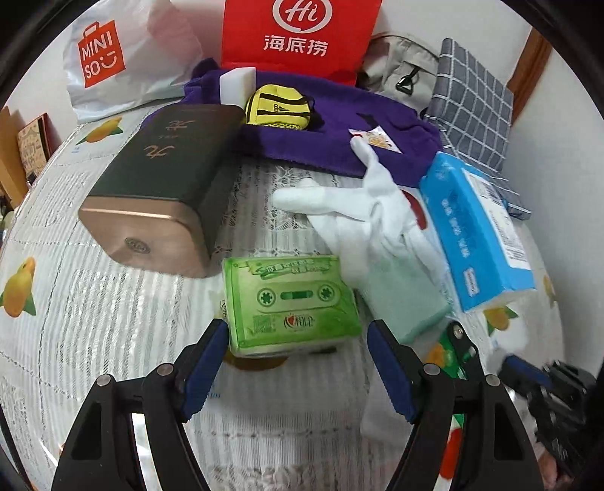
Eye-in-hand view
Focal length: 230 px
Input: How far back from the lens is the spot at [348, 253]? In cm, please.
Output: 14.7 cm.
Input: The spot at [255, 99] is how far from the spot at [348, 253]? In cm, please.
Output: 21.3 cm.
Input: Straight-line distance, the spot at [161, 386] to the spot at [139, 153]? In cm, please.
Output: 12.8 cm.
